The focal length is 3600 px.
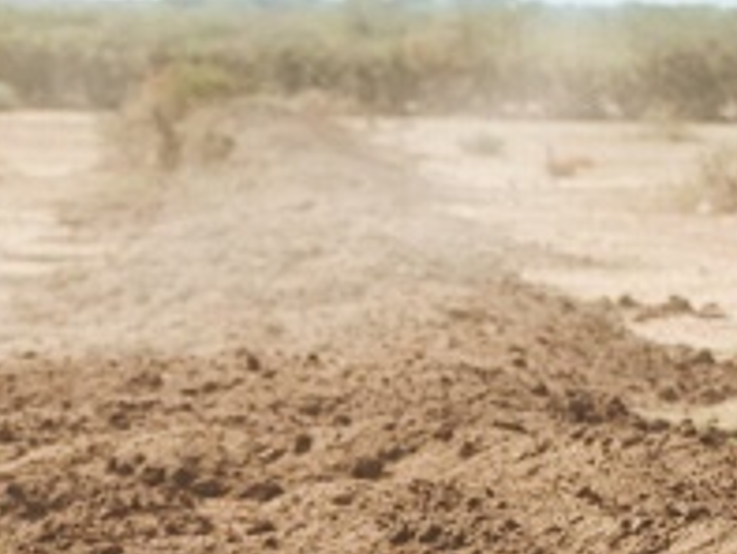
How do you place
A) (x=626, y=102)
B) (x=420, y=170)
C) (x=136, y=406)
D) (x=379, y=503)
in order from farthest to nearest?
(x=626, y=102), (x=420, y=170), (x=136, y=406), (x=379, y=503)

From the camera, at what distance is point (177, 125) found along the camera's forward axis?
147 ft

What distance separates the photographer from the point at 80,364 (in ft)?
66.1

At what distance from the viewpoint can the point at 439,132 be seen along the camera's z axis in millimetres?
59369

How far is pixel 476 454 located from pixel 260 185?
19.1 metres

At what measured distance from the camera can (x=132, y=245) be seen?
1187 inches

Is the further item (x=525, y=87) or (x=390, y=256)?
(x=525, y=87)

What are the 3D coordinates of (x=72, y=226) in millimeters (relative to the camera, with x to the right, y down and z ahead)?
(-2936, -501, 35762)

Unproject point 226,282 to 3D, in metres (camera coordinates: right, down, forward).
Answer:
(-0.97, 0.04, 24.62)

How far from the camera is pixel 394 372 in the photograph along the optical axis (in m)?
17.9

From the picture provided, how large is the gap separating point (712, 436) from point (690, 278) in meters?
13.4

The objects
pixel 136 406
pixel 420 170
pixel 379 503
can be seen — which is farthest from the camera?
pixel 420 170

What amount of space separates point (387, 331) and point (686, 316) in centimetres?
435

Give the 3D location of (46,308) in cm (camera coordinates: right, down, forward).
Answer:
(-228, 23, 2548)

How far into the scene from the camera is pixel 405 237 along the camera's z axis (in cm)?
2778

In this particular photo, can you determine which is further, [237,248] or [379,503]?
[237,248]

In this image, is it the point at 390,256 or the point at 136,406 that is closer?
the point at 136,406

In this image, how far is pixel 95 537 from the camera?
45.2 ft

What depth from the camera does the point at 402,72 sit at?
71.0 metres

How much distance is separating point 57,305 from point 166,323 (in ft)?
9.16

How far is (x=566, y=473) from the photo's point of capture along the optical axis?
13723 millimetres

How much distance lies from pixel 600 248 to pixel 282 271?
7370 millimetres

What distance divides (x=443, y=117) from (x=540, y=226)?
3287cm
